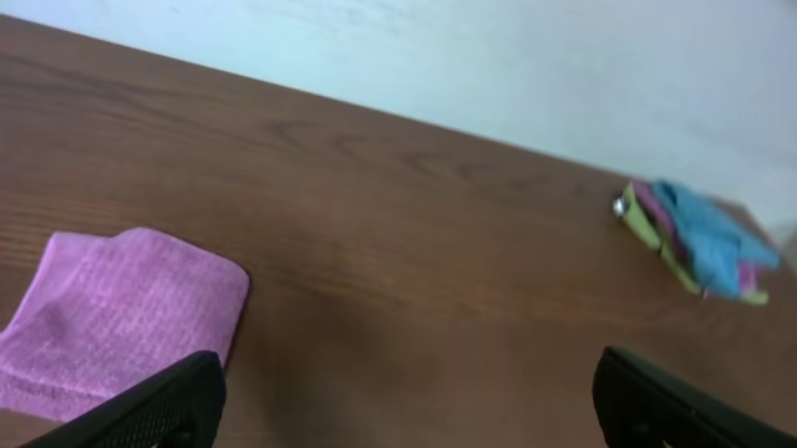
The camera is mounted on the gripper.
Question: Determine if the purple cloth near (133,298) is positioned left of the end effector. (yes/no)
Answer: yes

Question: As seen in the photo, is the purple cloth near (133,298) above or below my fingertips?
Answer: above

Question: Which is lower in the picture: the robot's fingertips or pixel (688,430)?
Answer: pixel (688,430)

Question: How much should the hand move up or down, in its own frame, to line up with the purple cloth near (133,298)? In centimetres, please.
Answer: 12.9 cm down

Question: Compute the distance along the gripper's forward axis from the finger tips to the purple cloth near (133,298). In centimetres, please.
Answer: about 20.1 cm

